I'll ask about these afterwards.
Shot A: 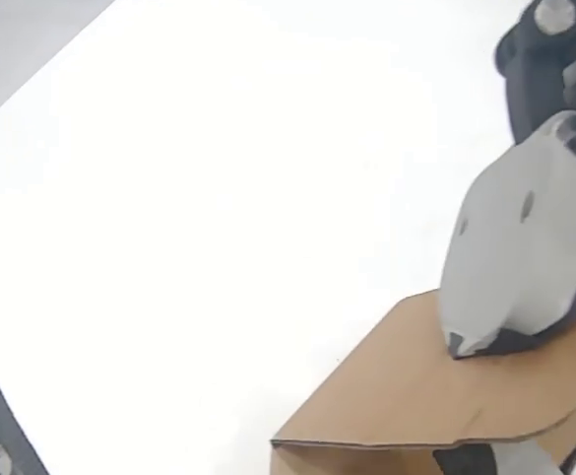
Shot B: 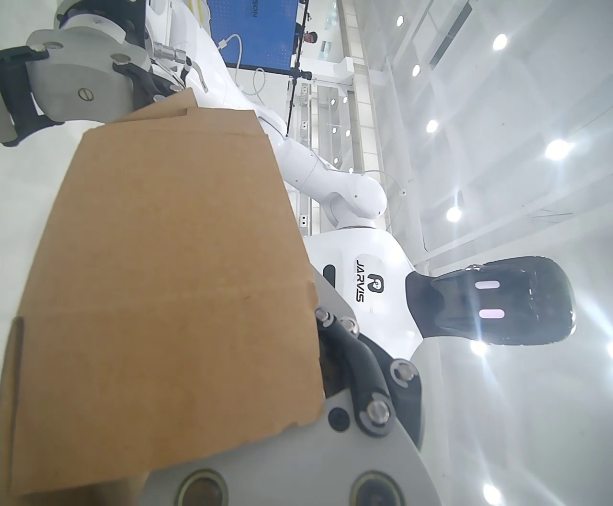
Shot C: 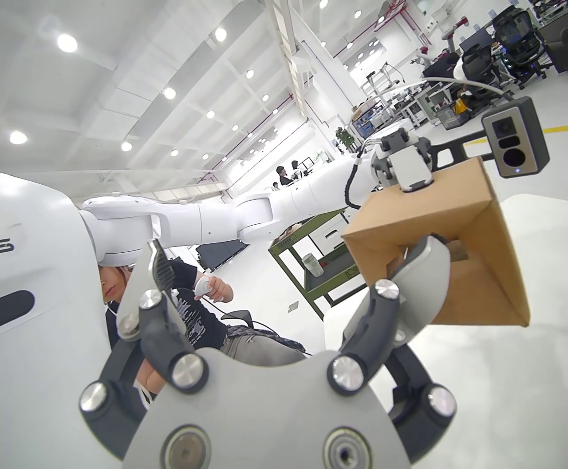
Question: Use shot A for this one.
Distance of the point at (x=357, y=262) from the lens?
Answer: 12.0 inches

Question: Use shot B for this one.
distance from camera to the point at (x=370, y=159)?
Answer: 220.7 inches

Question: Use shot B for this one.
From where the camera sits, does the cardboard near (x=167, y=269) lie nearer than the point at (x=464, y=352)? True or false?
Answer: true

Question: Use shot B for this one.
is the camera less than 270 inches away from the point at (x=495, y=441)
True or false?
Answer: true

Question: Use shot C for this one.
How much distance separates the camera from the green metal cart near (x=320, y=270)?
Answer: 52.2 inches

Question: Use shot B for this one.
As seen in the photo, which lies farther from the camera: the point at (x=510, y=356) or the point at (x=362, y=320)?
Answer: the point at (x=510, y=356)

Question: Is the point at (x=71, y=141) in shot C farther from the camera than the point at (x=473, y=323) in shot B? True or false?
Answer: true

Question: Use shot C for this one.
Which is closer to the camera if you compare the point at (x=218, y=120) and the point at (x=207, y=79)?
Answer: the point at (x=207, y=79)

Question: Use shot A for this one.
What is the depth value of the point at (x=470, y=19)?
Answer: 21.4 inches

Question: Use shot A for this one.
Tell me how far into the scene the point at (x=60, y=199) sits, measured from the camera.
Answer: 12.6 inches

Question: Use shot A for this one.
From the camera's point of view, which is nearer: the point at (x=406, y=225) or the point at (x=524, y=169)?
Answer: the point at (x=524, y=169)

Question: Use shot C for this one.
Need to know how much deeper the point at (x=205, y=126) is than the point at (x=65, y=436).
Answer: 207.2 inches

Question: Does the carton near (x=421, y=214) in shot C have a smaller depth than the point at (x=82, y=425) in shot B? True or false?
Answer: false

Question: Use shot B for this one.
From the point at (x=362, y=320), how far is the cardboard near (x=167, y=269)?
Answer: 14.1 inches

